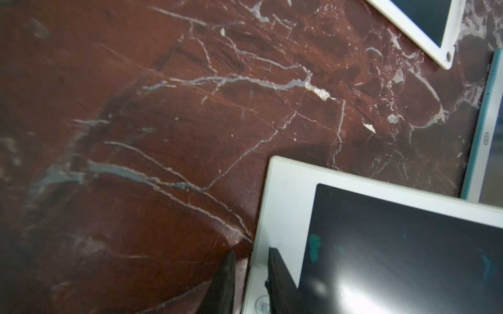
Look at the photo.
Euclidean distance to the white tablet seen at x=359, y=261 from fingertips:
0.06 metres
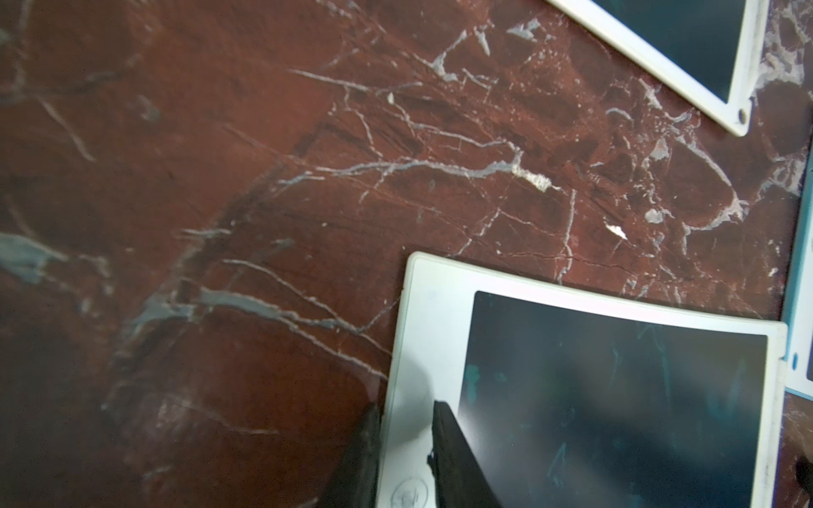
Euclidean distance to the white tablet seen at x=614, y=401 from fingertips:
0.10 metres
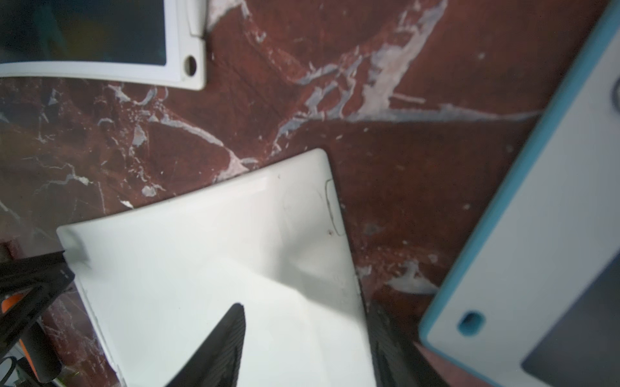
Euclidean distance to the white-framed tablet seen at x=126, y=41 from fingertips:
0.15 metres
